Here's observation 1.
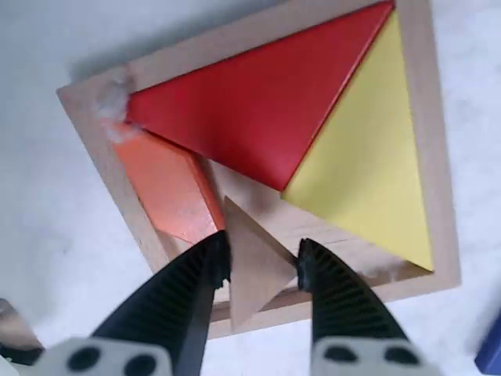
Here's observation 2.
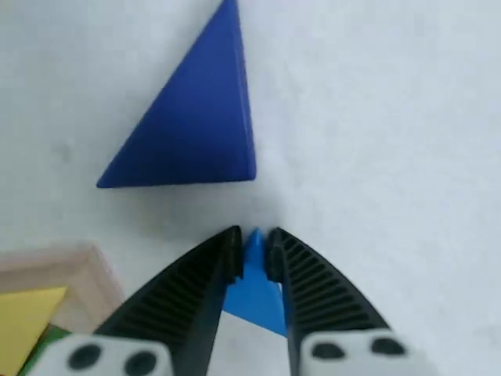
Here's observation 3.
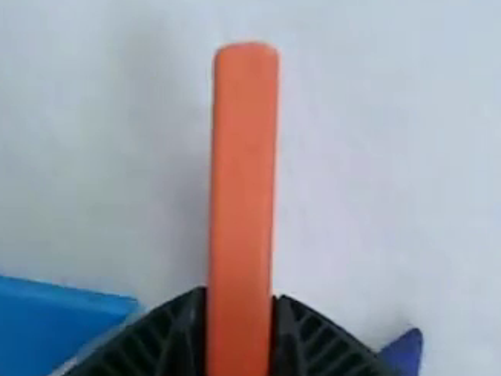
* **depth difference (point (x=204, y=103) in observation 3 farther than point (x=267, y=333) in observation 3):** 0.038 m
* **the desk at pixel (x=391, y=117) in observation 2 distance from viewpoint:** 0.101 m
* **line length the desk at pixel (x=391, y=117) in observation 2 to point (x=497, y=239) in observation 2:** 0.058 m
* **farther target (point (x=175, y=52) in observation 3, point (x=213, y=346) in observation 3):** Point (x=175, y=52) in observation 3
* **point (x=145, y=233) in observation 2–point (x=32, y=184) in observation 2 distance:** 0.040 m
